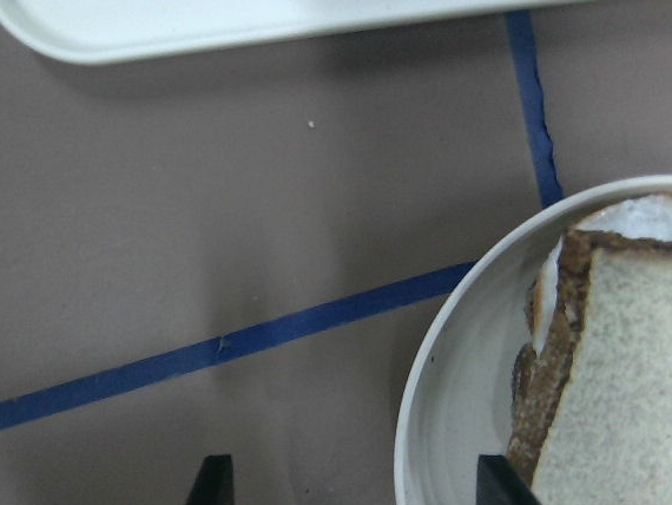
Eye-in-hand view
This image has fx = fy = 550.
Taking x to grow rightward, would the offset dx = x_object - x_centre for the bread at pixel (x=595, y=445) be negative or positive?
[1] positive
[2] negative
[1] positive

Assuming grippers parked at each side edge of the image and the closer one picks things up, will the left gripper pick up the bread at pixel (x=595, y=445)?
[1] no
[2] yes
[1] no

